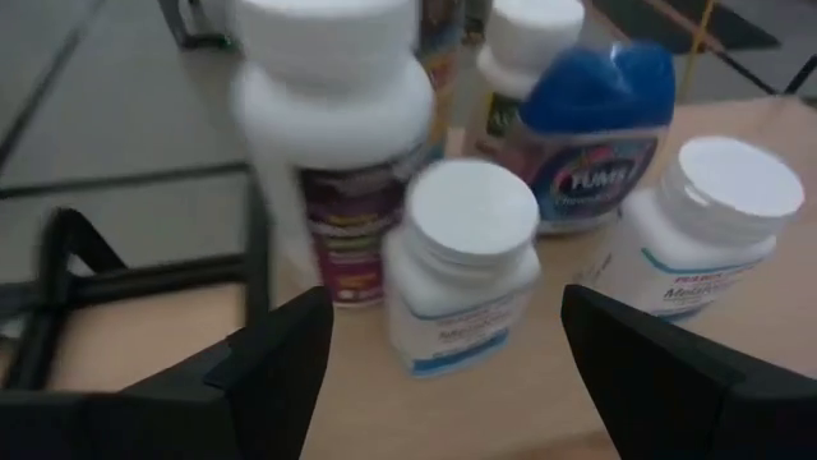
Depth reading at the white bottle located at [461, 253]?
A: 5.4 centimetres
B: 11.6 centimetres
B
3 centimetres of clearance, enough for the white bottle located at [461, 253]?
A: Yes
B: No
B
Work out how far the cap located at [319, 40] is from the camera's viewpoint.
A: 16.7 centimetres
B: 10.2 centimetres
B
